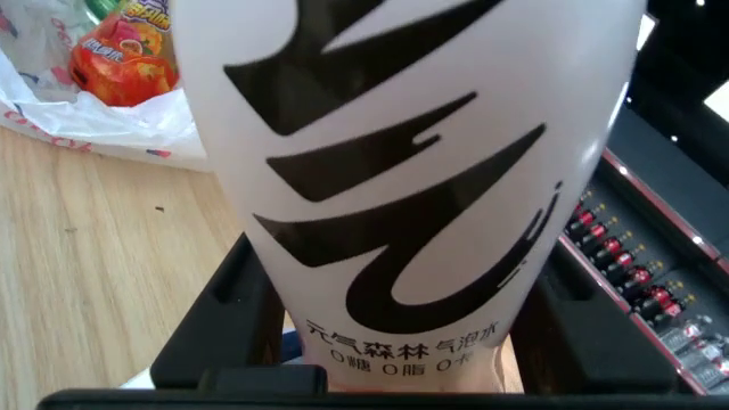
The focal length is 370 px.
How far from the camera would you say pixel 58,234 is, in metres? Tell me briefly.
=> Pixel 58,234 appears at a camera distance of 0.185m.
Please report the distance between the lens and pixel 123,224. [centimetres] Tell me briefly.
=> Relative to the camera, pixel 123,224 sits at a depth of 22.0cm.
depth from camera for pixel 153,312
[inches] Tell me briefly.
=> Seen from the camera, pixel 153,312 lies at a depth of 7.7in.
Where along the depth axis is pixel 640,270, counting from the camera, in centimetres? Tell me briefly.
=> From where the picture was taken, pixel 640,270 is about 205.4cm away.
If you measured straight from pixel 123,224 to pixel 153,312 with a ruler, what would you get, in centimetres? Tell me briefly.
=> As the crow flies, pixel 123,224 to pixel 153,312 is 6.0cm.
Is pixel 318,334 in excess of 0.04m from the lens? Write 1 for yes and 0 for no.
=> 1
